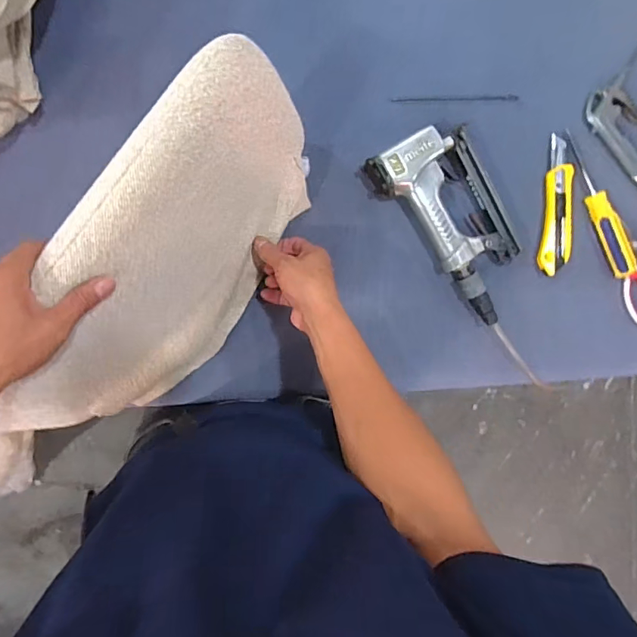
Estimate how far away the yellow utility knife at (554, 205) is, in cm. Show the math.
Opposite edges: (563, 137), (549, 277)
Actual size across the view ≈ 18.2 cm
Apparent size = √((563 − 549)² + (277 − 137)²) = 141 px
Focal length ≈ 460 px
Distance from the camera = focal length × actual size / apparent size = 460 × 18.2 / 141 = 59.4 cm
